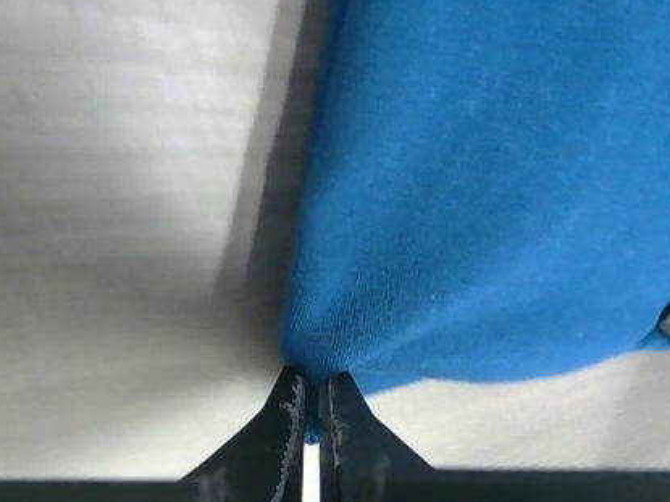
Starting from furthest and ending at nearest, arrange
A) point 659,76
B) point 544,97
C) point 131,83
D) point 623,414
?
point 623,414
point 659,76
point 544,97
point 131,83

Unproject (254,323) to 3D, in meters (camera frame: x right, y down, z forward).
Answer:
(-0.018, 0.017, 0.143)

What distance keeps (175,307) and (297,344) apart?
0.101ft

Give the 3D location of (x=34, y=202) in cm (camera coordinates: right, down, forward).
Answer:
(-5.0, -0.8, 10.5)

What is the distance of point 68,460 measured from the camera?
0.128 m

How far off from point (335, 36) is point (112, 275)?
0.062 metres

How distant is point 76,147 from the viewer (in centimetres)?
10.5

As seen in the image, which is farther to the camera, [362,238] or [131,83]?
[362,238]

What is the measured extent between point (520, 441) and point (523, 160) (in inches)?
5.27

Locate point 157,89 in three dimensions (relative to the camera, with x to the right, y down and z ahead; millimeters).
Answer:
(-30, -27, 110)

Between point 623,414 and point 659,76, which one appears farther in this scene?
point 623,414

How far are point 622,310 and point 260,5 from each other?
0.180 metres

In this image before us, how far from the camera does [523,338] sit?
0.199m

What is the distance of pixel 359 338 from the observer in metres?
0.149

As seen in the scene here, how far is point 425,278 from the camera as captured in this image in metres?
0.157

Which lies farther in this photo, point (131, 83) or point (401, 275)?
point (401, 275)

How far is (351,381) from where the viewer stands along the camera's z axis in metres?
0.126

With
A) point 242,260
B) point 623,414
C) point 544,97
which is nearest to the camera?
point 242,260

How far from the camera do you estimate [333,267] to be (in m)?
0.141

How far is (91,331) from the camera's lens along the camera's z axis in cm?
12.0

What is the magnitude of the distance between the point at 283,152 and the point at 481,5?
53 millimetres

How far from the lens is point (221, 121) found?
0.390ft

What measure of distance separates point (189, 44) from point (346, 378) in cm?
7.0
